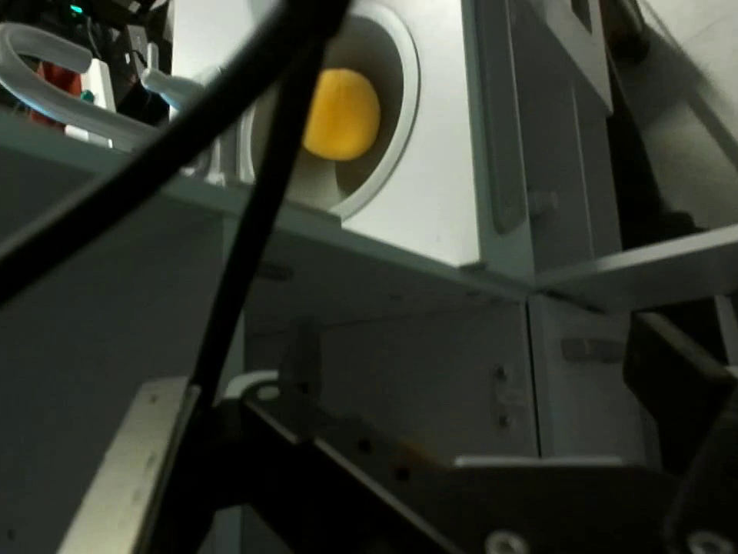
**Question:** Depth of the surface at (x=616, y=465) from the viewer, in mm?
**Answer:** Roughly 96 millimeters.

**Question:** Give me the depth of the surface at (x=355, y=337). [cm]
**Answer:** Around 45.1 centimeters.

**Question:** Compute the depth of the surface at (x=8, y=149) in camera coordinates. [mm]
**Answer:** Close to 139 millimeters.

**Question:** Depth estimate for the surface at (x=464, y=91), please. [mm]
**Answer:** Maybe 329 millimeters.

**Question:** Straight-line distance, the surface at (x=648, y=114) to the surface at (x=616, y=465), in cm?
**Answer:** They're about 125.3 centimeters apart.

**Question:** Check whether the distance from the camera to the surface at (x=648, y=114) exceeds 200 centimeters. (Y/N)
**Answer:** N.

